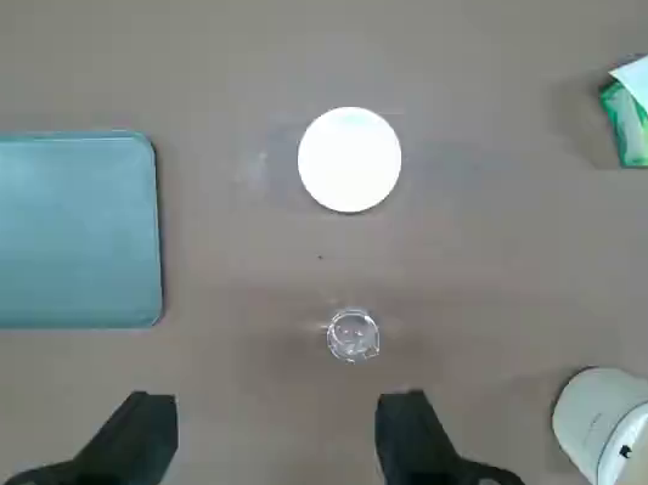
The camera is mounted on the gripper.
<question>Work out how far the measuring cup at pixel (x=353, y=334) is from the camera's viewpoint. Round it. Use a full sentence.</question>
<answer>The z-distance from the camera to the measuring cup at pixel (x=353, y=334) is 61 centimetres.</answer>
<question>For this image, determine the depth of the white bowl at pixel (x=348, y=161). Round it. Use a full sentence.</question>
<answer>The estimated depth of the white bowl at pixel (x=348, y=161) from the camera is 58 centimetres.</answer>
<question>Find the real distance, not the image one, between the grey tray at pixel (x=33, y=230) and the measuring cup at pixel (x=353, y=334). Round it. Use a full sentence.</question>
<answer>The vector from the grey tray at pixel (x=33, y=230) to the measuring cup at pixel (x=353, y=334) has a length of 44 centimetres.</answer>
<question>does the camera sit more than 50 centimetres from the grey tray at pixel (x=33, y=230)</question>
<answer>Yes.</answer>
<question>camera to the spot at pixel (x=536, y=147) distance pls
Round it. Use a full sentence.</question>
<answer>The camera sees the spot at pixel (x=536, y=147) at a depth of 59 centimetres.</answer>
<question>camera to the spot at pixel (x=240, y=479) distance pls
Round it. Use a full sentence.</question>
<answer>The image puts the spot at pixel (x=240, y=479) at a depth of 63 centimetres.</answer>
